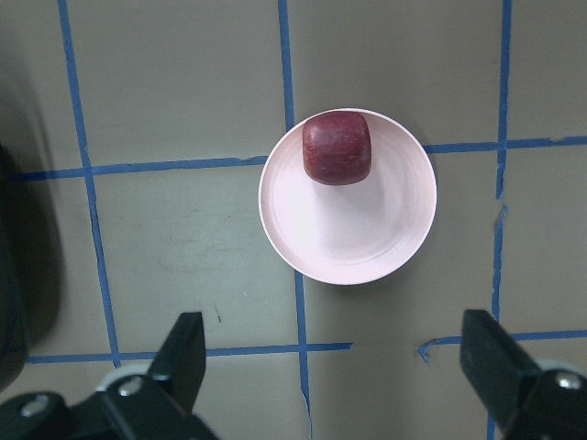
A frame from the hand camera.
Find an apple and give the pixel. -> <337, 148>
From this vantage point, how far off is the plate (inches)? A rough figure will do. Write numbers in words. -> Twenty inches.
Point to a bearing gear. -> Not visible.
What's the depth of pixel <234, 142> in this frame (inches)? A rough figure will do. Write numbers in words. -> Nineteen inches.
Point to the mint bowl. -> No mint bowl visible.
